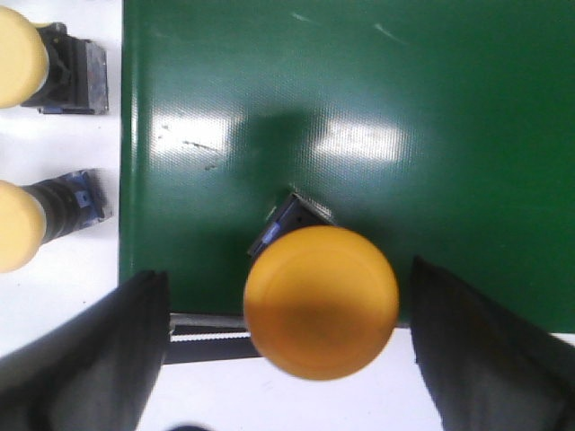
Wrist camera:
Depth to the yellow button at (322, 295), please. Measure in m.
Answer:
Around 0.110 m
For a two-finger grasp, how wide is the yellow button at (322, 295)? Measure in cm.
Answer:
Around 4.0 cm
